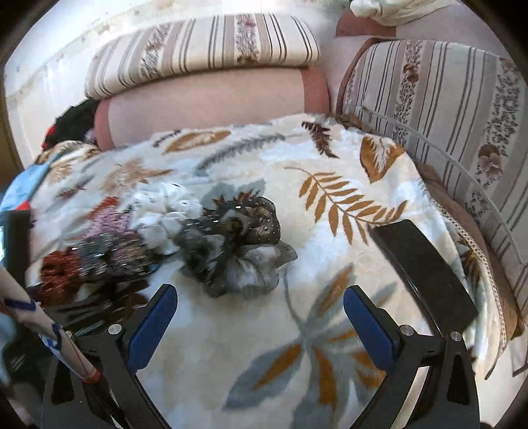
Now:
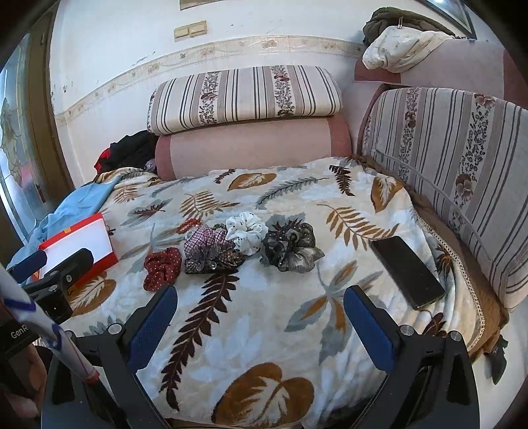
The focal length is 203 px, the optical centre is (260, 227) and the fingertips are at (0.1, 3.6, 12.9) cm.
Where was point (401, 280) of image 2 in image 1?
[423, 296]
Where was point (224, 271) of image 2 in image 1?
[127, 281]
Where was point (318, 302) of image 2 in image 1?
[286, 356]
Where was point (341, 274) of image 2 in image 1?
[328, 293]
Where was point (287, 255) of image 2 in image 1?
[222, 265]
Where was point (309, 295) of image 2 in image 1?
[268, 341]
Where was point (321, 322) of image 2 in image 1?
[292, 393]
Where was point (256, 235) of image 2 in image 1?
[177, 219]
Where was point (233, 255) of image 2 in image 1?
[137, 253]
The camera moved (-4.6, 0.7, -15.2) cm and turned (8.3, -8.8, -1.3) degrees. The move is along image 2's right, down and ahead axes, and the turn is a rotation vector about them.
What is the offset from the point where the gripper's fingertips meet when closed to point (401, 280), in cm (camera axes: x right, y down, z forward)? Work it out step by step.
Same point in image 1: (423, 296)
Lens distortion: too large to triangulate
Estimated depth ≈ 25.0 cm
Right of the camera ≈ 21.8 cm
Down from the camera ≈ 8.2 cm
Offset = (right, down, depth) - fingertips = (21.8, 8.2, 25.0) - (0.1, 3.6, 12.9) = (21.7, 4.6, 12.1) cm
Between the fingers? no
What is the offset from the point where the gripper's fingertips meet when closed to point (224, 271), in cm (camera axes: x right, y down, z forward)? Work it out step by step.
Same point in image 1: (127, 281)
Lens distortion: too large to triangulate
Estimated depth ≈ 32.8 cm
Right of the camera ≈ -6.0 cm
Down from the camera ≈ 7.2 cm
Offset = (right, down, depth) - fingertips = (-6.0, 7.2, 32.8) - (0.1, 3.6, 12.9) = (-6.1, 3.6, 19.9) cm
Between the fingers? no
